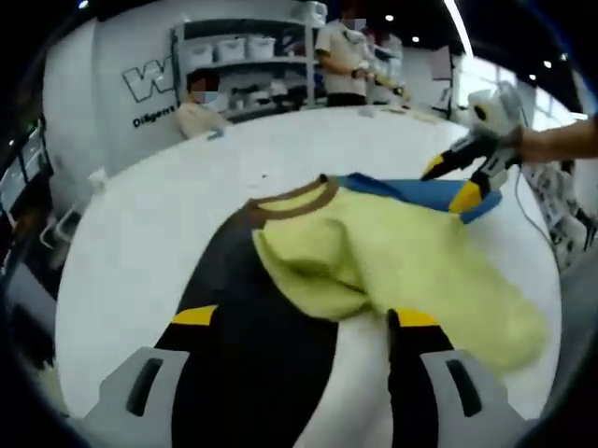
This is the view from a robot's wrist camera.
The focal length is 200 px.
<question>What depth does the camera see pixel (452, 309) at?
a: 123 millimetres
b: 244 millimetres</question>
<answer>a</answer>
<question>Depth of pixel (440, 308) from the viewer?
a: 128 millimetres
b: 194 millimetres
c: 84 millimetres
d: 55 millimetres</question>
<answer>a</answer>
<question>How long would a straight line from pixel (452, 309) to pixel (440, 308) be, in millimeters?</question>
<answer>13 millimetres</answer>
